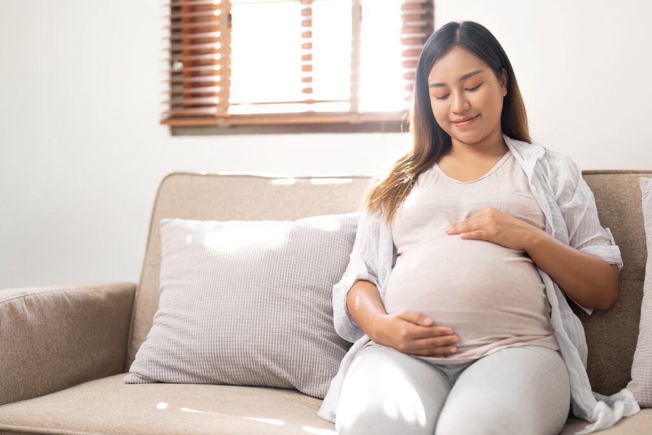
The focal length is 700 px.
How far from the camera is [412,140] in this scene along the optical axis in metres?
1.70

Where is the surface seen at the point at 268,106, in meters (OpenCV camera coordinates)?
(-0.19, -0.38, 2.40)

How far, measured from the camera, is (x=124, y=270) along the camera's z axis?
8.23 feet

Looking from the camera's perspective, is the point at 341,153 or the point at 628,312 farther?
the point at 341,153

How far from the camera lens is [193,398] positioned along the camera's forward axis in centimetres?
149

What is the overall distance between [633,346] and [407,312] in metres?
0.55

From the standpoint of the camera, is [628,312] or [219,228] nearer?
[628,312]

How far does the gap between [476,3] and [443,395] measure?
131 centimetres

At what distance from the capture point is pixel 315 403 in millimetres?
1539

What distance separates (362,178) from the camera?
6.31 ft

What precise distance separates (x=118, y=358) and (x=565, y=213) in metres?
1.22

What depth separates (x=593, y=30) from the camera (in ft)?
6.70

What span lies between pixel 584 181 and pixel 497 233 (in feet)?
1.10

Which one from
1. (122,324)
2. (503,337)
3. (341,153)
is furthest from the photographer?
(341,153)

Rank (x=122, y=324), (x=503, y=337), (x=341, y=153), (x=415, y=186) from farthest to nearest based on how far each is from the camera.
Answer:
1. (x=341, y=153)
2. (x=122, y=324)
3. (x=415, y=186)
4. (x=503, y=337)

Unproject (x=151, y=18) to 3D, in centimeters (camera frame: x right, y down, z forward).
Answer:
(-61, -70, 247)

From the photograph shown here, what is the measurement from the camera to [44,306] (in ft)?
5.54

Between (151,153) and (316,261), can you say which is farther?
(151,153)

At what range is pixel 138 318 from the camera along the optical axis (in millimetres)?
1928

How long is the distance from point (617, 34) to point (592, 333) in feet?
3.09

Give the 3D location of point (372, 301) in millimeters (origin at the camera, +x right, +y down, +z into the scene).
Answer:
(98, 178, 1486)

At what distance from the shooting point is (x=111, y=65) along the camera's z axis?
2.52 metres

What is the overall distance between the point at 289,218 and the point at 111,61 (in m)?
1.05
